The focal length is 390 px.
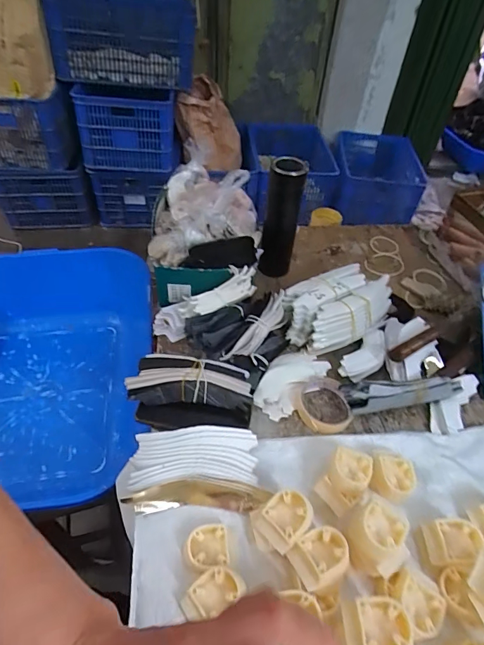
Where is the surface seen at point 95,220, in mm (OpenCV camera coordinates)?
(-751, -526, 2019)

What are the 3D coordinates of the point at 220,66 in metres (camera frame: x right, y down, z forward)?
(-0.129, -1.512, 2.323)

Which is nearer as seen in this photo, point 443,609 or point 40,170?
point 443,609

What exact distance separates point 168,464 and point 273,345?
10.45 inches

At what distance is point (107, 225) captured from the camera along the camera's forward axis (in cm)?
204.9

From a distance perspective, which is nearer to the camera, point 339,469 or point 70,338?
point 339,469

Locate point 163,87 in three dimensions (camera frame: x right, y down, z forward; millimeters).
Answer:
(-376, -1121, 1870)

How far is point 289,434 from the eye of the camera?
0.583m

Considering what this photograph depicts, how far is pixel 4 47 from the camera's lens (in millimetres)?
1540

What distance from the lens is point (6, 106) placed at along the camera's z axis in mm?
1554

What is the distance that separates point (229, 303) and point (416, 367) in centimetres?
32.7

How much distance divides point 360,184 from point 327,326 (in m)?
1.583

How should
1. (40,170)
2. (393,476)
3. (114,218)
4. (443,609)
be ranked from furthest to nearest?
(114,218), (40,170), (393,476), (443,609)

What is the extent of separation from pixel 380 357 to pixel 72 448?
0.622 meters

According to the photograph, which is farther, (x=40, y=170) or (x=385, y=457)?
(x=40, y=170)

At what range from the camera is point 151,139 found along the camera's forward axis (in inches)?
69.64

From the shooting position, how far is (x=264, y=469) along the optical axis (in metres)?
0.537

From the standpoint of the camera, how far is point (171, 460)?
19.74 inches

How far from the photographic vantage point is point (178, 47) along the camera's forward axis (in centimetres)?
179.2

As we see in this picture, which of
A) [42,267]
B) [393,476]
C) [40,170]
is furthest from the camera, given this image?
[40,170]

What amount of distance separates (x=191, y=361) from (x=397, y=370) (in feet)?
1.085

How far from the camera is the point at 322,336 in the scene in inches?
25.55

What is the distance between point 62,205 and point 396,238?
63.30 inches
